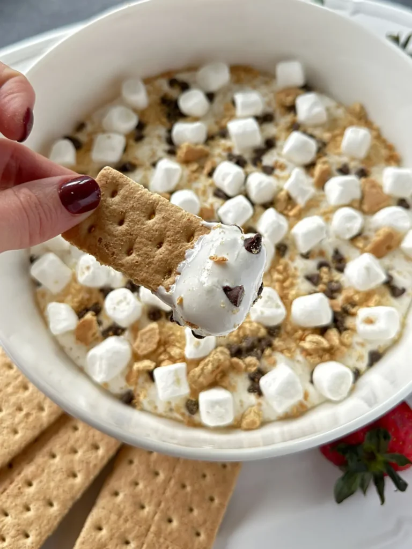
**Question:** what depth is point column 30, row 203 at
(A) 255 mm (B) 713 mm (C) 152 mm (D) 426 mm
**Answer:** (A) 255 mm

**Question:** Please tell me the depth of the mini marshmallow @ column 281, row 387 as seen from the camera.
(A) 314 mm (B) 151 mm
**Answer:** (A) 314 mm

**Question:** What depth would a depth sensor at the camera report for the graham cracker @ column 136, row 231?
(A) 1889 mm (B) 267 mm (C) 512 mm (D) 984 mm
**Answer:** (B) 267 mm

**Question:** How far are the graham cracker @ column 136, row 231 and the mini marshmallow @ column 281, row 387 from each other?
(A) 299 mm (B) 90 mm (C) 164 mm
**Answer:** (B) 90 mm

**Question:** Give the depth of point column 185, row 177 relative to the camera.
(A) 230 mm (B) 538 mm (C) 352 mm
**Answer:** (C) 352 mm

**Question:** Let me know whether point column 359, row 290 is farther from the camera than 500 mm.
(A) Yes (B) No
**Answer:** (B) No

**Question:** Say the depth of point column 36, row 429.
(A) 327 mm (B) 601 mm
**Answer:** (A) 327 mm

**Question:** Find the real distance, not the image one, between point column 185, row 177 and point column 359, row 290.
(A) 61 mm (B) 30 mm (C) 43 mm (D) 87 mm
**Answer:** (D) 87 mm

